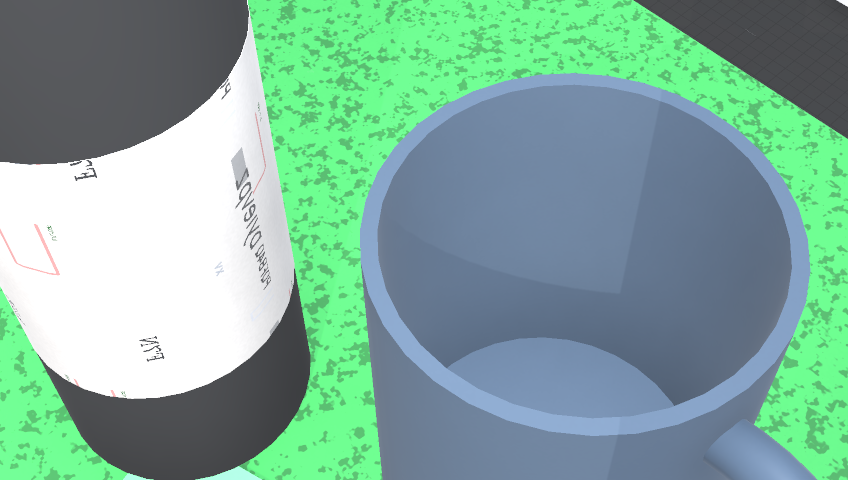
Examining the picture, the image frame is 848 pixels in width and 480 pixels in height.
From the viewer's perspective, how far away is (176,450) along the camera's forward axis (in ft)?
0.88

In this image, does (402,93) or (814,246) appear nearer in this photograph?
(814,246)

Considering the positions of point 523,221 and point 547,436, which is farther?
point 523,221

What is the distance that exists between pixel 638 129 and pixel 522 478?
0.07 meters

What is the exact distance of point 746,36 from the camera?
156.7 centimetres

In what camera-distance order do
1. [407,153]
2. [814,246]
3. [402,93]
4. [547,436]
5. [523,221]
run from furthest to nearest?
1. [402,93]
2. [814,246]
3. [523,221]
4. [407,153]
5. [547,436]

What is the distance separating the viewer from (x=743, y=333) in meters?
0.23

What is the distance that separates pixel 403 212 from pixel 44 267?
0.07m

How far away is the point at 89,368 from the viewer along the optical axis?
23.9cm

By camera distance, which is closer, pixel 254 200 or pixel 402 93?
pixel 254 200

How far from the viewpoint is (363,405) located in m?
0.29

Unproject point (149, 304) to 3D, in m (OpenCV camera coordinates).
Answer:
(-0.051, 0.012, 0.221)

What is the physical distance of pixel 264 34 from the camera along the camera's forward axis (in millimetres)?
369

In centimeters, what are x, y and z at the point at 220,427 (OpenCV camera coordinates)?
(-4.5, 4.1, 26.4)

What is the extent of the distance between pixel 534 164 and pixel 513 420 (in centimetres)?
7.4

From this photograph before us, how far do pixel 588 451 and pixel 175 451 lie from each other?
0.12 meters

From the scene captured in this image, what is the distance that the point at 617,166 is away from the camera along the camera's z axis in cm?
24.0

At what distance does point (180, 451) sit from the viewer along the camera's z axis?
26.7 cm

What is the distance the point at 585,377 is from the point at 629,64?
113 mm

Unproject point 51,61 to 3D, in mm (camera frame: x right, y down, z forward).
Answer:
(-53, -25, 170)

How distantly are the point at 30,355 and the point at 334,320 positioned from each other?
0.08 metres

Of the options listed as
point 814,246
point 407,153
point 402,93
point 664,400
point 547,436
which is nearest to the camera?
point 547,436

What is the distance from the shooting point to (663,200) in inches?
9.47
